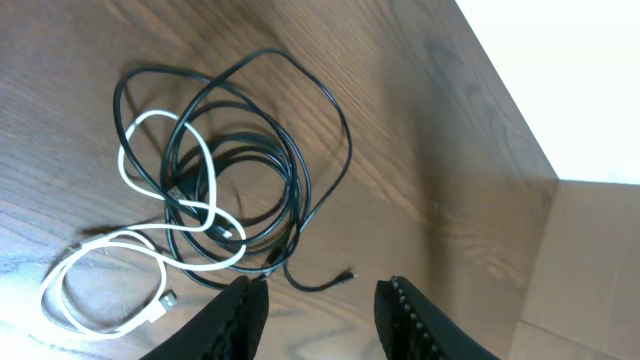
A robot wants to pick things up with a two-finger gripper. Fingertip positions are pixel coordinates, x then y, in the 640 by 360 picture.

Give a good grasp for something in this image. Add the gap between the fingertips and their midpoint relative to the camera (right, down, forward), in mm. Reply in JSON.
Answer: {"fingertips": [[185, 157], [218, 160]], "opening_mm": 29, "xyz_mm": [-108, -19, 292]}

